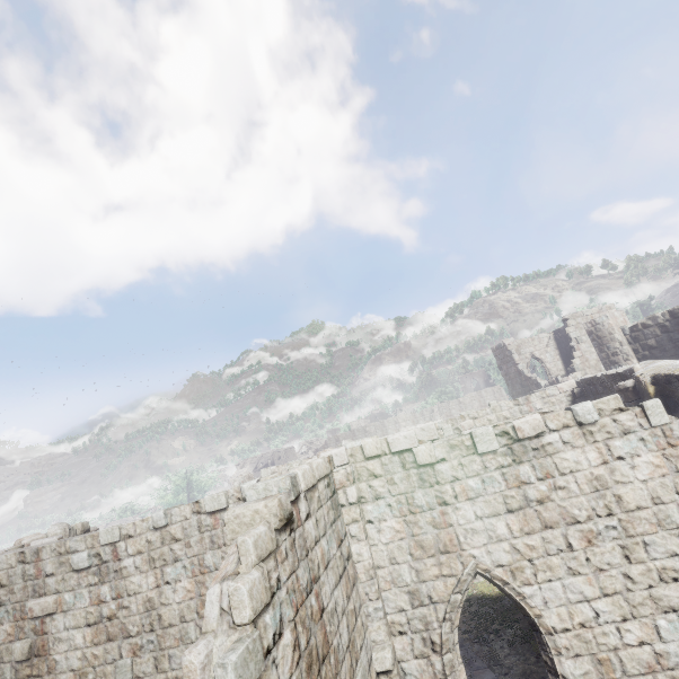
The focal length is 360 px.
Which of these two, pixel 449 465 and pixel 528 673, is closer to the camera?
pixel 449 465

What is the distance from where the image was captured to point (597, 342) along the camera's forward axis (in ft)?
57.3

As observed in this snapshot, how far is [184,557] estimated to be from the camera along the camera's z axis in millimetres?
8274

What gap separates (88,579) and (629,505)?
11987 mm

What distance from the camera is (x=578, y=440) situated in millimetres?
6982

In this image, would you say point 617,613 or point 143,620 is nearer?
point 617,613

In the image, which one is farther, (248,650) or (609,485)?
(609,485)

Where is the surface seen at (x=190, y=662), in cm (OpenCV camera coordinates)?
(-146, 319, 347)

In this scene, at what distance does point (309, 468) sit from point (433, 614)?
386 cm

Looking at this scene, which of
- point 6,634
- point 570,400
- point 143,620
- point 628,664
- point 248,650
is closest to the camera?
point 248,650

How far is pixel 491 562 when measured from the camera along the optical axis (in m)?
6.82

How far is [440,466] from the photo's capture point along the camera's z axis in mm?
7415

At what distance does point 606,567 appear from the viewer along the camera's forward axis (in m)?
6.42

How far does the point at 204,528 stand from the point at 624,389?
12653 millimetres

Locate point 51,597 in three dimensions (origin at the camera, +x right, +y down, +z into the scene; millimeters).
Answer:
(-6992, 6309, 8666)

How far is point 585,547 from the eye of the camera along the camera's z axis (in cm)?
653

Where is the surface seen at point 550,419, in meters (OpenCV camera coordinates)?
(4.25, 1.64, 7.16)

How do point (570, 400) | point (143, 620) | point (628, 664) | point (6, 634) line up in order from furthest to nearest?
point (570, 400), point (6, 634), point (143, 620), point (628, 664)

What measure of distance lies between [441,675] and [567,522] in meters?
3.72

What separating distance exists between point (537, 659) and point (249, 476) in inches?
712

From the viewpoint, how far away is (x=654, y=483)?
651 centimetres

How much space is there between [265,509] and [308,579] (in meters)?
1.31

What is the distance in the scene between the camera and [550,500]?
6828 millimetres
